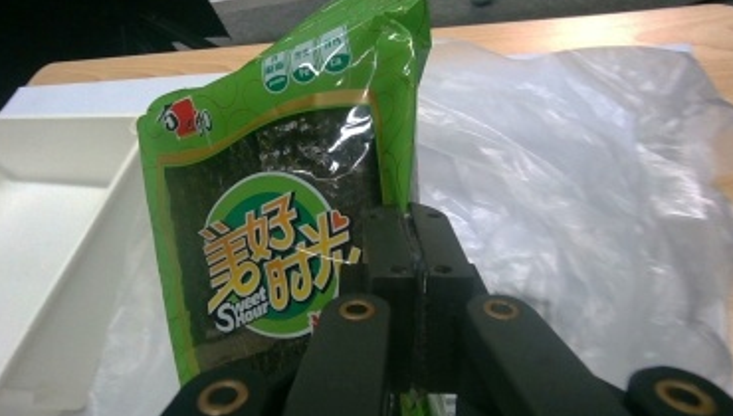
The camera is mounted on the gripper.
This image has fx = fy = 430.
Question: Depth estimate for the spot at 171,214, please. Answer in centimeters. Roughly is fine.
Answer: 15 cm

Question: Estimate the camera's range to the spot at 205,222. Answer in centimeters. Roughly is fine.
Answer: 14 cm

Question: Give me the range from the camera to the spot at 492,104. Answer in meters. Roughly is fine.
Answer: 0.24 m

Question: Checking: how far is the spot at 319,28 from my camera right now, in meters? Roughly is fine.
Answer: 0.13 m

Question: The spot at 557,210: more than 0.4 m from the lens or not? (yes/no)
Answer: No

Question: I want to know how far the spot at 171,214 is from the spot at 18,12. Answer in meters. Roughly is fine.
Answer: 1.28 m

